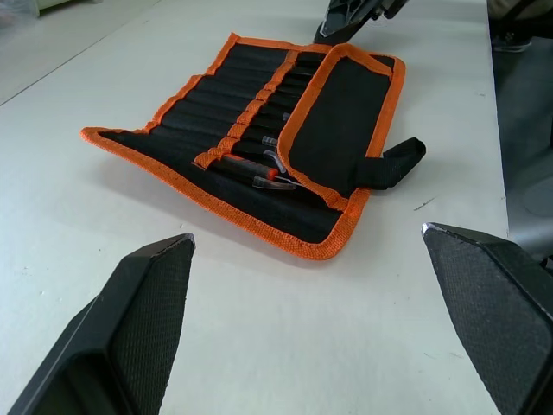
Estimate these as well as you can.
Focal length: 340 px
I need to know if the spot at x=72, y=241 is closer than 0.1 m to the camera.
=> nope
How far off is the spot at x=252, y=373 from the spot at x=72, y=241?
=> approximately 0.109 m
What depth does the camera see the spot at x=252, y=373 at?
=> approximately 0.122 m
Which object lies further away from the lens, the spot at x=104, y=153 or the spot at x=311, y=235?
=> the spot at x=104, y=153
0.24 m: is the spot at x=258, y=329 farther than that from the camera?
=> nope
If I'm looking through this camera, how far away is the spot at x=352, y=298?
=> approximately 0.141 m
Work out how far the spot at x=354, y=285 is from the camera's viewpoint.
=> approximately 0.145 m
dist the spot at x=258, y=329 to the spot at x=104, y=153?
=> approximately 0.141 m
